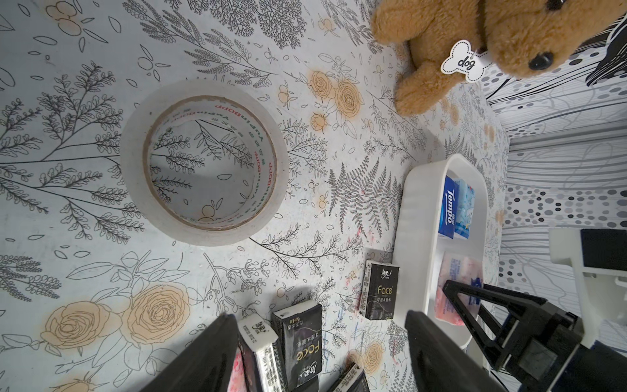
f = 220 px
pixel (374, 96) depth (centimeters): 30
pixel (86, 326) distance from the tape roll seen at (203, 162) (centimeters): 12
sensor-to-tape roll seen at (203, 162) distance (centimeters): 18
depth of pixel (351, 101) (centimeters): 27
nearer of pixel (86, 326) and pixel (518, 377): pixel (86, 326)
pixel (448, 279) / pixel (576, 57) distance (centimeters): 50
